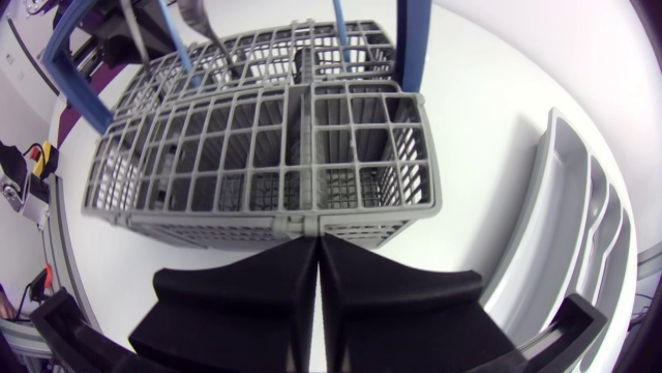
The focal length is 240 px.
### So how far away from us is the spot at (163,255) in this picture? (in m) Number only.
0.199

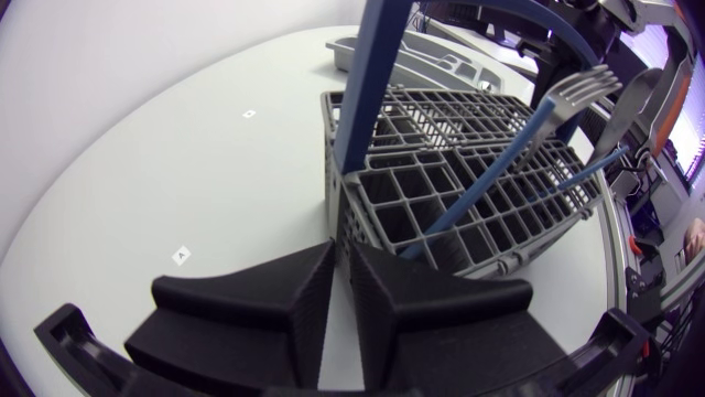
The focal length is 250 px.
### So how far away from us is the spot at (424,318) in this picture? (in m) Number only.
0.037

